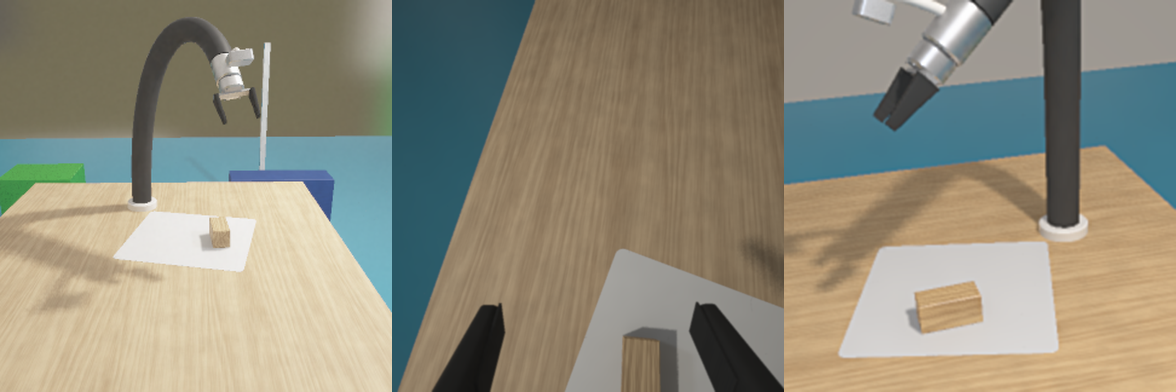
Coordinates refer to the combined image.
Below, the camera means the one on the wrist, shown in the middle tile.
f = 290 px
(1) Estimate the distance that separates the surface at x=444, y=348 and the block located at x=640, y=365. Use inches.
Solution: Approximately 11 in.
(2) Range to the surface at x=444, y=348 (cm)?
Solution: Approximately 41 cm.
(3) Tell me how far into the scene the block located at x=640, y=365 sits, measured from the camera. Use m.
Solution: Approximately 0.34 m.
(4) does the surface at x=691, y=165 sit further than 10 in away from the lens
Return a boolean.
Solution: True
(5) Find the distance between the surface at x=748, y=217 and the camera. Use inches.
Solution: Approximately 18 in.
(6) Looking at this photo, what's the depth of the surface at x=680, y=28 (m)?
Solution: Approximately 0.62 m.
